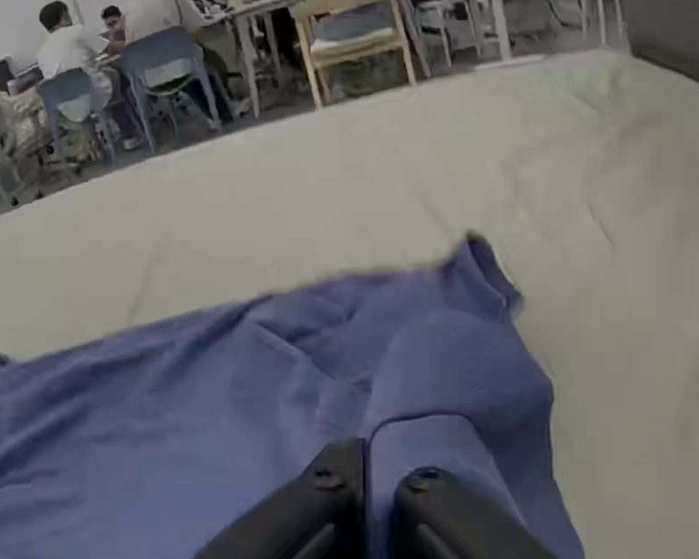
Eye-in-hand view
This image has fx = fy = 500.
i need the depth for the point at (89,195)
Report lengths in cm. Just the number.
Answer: 111.6
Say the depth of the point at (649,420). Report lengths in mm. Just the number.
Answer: 292
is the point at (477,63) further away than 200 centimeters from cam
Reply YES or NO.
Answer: YES
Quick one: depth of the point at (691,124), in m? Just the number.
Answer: 0.601
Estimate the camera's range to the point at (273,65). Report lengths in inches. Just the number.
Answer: 153.3
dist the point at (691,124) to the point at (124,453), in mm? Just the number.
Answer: 809
